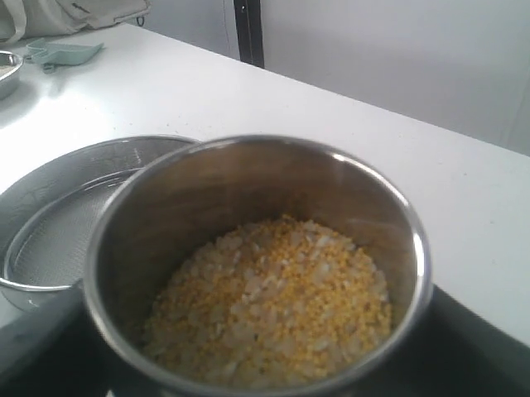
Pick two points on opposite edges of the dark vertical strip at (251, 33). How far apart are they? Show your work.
Physical span ≈ 7.1 cm
Opposite edges: (238, 34), (262, 33)
Span in the image = √((262 - 238)² + (34 - 33)²) = 24 px
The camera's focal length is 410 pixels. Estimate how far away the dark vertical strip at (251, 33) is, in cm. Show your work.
Distance from the camera = focal length · physical span / span in the image = 410 · 7.1 / 24 = 121.3 cm
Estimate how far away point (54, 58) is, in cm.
74.0
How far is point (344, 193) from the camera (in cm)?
10.9
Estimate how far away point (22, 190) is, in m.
0.382
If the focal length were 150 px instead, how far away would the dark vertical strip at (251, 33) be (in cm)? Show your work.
Distance from the camera = focal length · physical span / span in the image = 150 · 7.1 / 24 = 44.4 cm
